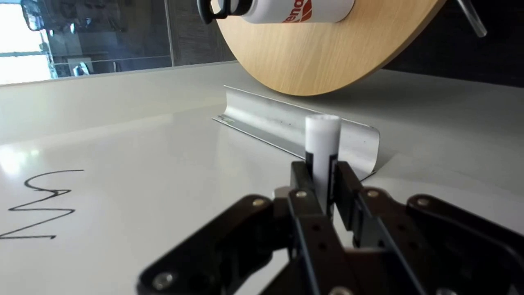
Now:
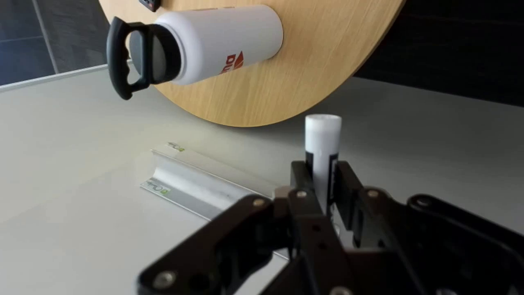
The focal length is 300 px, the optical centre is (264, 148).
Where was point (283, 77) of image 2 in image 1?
[353, 37]
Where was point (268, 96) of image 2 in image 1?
[338, 59]
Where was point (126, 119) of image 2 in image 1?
[214, 89]
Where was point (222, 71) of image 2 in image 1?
[290, 16]
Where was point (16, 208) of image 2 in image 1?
[121, 122]
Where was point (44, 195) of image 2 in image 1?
[141, 118]
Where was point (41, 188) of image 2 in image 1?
[141, 115]
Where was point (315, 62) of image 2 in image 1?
[385, 16]
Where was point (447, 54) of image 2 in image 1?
out of view
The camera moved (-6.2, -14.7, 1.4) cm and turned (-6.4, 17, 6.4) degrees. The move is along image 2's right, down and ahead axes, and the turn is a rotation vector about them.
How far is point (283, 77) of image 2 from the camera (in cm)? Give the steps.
In image 1: (353, 37)
Lens distortion: small
Without the rotation = (353, 37) rotated by (6.4, -17, -6.4) degrees = (249, -3)
Shift in y = -3 - 77 = -80 px
Pixels from centre = -3 - 148 = -151 px
Depth = (focal length * move down - pixels from centre * move ahead) / shift = (300 * (-14.7) - (-151) * 1.4) / (-80) = (-4410 - (-211.4)) / (-80) = -4198.6 / (-80) = 52.5 cm
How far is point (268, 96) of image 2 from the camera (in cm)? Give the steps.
In image 1: (338, 59)
Lens distortion: small
Without the rotation = (338, 59) rotated by (6.4, -17, -6.4) degrees = (236, 21)
Shift in y = 21 - 96 = -75 px
Pixels from centre = 21 - 148 = -127 px
Depth = (focal length * move down - pixels from centre * move ahead) / shift = (300 * (-14.7) - (-127) * 1.4) / (-75) = (-4410 - (-177.8)) / (-75) = -4232.2 / (-75) = 56.4 cm
